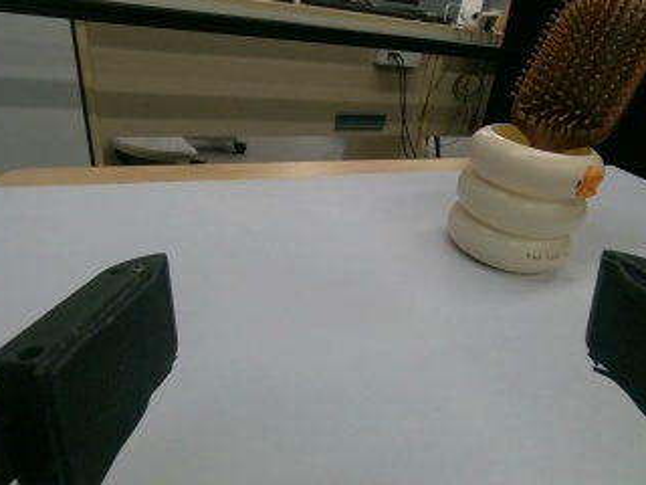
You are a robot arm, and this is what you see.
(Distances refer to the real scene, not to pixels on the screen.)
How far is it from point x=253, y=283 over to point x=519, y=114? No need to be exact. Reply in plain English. From point x=253, y=283 to point x=519, y=114 it is 25 cm.
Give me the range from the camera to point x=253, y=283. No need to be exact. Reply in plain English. Point x=253, y=283 has a depth from the camera of 29 cm.
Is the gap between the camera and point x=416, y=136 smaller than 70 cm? No
